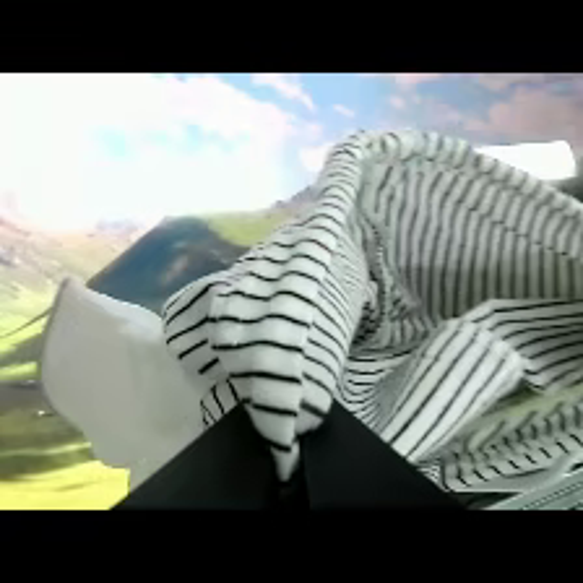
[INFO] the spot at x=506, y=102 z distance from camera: 82.2 centimeters
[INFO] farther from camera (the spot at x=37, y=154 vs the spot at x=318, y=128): The spot at x=318, y=128
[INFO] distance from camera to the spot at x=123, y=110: 59.3 centimeters
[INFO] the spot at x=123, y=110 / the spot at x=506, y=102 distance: 51.0 centimeters
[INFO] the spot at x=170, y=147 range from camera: 60.7 centimeters
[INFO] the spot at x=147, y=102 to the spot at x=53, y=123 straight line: 9.4 centimeters
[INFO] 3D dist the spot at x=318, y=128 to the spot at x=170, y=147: 17.5 centimeters
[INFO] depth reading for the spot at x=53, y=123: 55.9 centimeters
